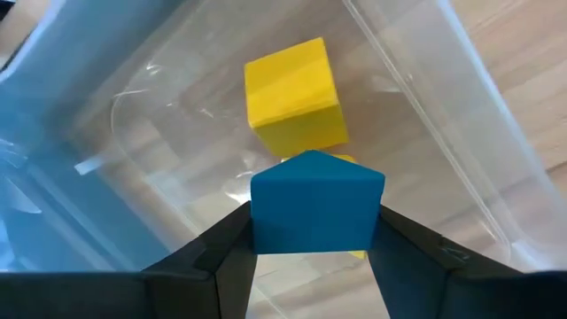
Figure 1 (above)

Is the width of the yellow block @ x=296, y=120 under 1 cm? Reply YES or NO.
NO
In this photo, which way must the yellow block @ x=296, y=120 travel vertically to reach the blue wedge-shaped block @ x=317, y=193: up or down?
down
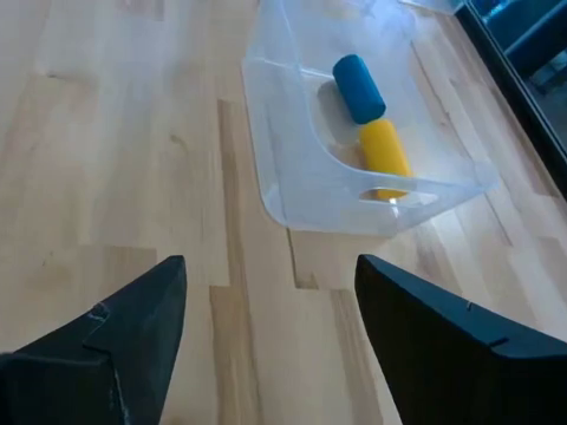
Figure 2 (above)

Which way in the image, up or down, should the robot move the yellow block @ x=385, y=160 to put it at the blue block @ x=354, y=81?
up
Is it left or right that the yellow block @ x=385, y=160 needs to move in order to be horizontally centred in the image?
left
